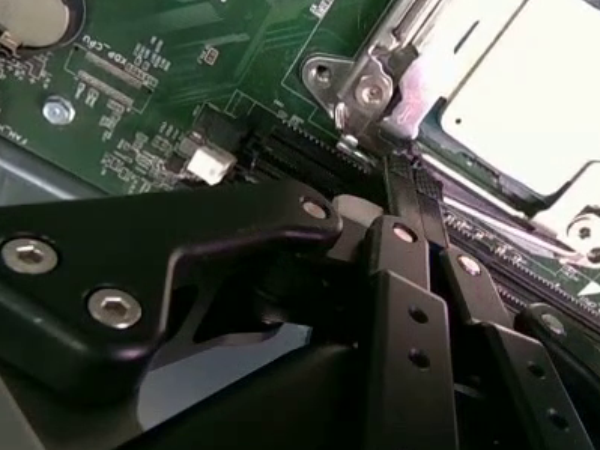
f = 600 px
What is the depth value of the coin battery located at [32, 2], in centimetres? 14.2 centimetres
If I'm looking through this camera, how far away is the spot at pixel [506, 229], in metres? 0.162 metres
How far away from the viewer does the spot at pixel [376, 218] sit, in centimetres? 12.1 centimetres
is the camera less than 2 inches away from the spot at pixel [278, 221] no
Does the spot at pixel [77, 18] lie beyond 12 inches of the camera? no
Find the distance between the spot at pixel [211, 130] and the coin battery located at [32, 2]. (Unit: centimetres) 5.1 centimetres
